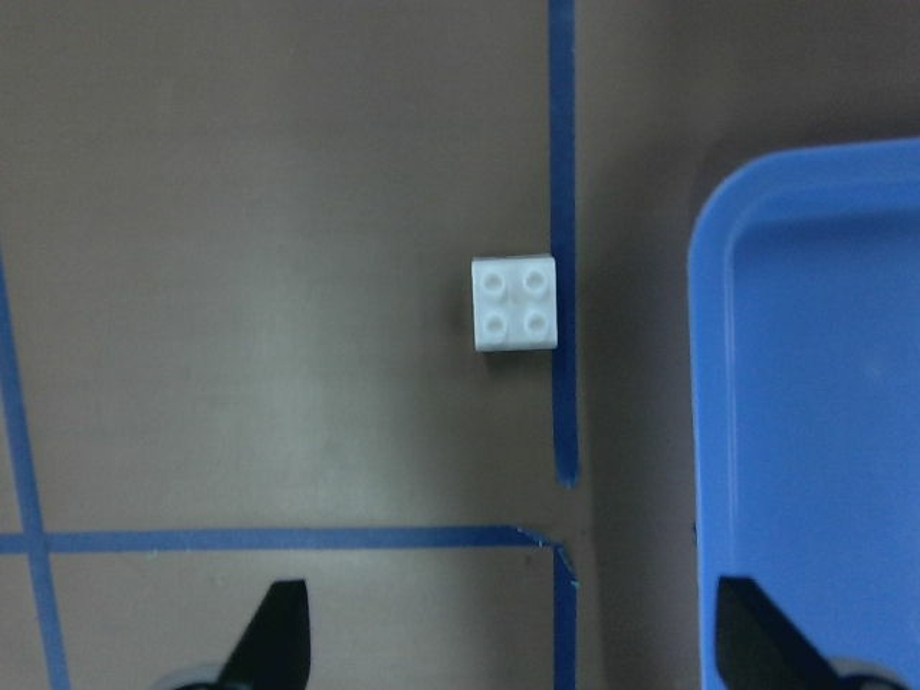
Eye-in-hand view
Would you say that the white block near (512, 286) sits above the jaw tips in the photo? Yes.
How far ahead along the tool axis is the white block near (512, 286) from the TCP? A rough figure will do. Close to 0.11m.
